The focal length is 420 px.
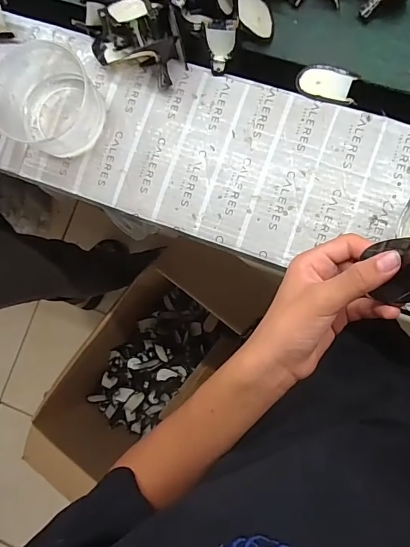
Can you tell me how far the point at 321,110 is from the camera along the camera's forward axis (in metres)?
0.469

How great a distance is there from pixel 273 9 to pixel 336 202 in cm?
26.1

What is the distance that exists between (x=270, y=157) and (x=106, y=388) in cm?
104.3

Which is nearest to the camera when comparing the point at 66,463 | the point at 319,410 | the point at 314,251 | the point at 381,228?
the point at 314,251

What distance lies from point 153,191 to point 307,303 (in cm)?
27.8

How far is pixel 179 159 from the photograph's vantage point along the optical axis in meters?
0.504

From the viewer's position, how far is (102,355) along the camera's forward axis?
1269 millimetres

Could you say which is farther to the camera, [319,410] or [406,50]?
[406,50]

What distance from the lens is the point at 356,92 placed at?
1.561ft

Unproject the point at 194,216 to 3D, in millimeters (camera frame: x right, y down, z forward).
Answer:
(-11, -68, 494)

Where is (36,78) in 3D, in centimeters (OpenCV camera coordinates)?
(-20.7, -24.3, 54.9)

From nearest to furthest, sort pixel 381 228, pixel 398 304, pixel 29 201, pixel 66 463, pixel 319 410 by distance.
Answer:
pixel 398 304, pixel 319 410, pixel 381 228, pixel 66 463, pixel 29 201

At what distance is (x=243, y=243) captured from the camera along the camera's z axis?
476 mm

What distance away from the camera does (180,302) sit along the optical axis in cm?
127.7

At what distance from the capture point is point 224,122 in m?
0.495

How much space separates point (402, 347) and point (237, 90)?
1.213ft

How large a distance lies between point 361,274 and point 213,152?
0.273 metres

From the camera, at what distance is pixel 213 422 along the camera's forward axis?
13.50 inches

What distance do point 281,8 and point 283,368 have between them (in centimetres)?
44.6

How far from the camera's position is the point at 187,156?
50.1cm

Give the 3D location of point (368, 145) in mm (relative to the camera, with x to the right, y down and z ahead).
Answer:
(185, -144, 450)

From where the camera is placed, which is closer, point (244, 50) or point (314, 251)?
point (314, 251)

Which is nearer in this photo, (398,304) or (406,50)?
(398,304)
